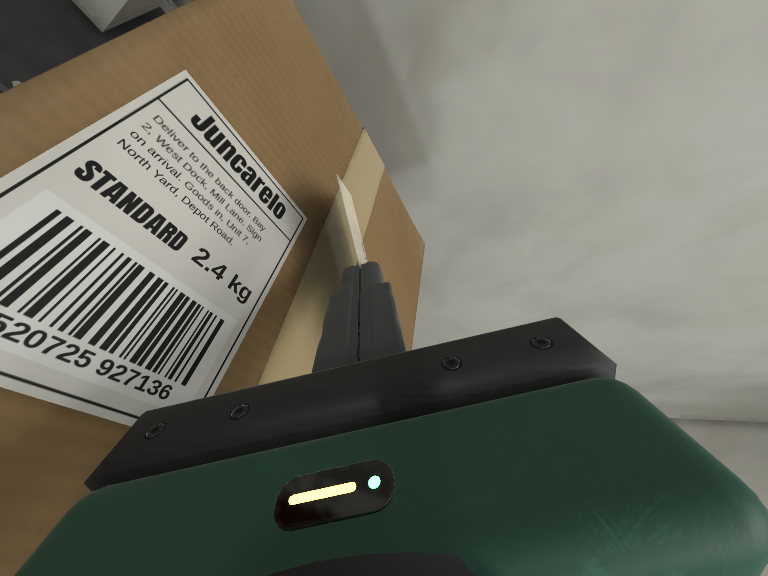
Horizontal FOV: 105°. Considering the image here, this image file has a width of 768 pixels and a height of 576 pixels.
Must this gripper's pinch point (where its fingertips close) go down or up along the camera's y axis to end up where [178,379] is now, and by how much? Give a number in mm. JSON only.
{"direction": "down", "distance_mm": 43}

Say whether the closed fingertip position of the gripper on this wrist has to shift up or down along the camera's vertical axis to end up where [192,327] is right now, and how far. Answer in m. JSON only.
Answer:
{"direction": "down", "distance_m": 0.022}

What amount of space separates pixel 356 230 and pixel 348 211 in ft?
0.09

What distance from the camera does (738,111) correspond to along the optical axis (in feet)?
1.39

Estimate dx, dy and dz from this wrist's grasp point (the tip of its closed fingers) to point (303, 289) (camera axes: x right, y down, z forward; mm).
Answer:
(-43, 5, 17)

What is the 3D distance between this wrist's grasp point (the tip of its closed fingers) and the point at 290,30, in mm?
213

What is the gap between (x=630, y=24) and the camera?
1.217 ft

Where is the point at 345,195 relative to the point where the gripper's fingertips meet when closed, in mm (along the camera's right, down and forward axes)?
(-13, -55, 4)

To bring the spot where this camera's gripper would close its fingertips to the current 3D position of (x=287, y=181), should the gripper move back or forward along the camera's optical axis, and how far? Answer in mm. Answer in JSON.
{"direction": "forward", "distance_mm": 20}

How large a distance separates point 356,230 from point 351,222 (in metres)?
0.03

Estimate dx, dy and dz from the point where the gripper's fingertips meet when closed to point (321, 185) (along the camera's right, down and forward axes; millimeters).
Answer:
(-38, -78, 53)

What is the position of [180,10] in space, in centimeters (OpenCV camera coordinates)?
(-10.7, -14.5, 15.6)

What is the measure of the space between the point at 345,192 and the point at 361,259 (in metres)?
0.04

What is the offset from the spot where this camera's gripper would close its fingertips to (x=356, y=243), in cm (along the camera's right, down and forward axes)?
(-0.5, -2.4, 0.1)

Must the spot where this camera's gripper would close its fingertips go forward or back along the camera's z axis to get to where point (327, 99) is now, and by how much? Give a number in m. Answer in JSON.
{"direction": "forward", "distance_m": 0.080}

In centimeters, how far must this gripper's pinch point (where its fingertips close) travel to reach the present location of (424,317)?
86.7

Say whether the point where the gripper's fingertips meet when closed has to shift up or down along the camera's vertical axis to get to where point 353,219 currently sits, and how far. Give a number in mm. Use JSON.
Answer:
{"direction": "up", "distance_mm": 44}

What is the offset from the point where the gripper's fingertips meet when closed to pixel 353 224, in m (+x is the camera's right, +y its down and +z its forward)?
(-0.008, -0.038, 0.012)

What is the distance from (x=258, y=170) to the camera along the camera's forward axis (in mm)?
184

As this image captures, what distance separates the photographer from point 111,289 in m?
0.11
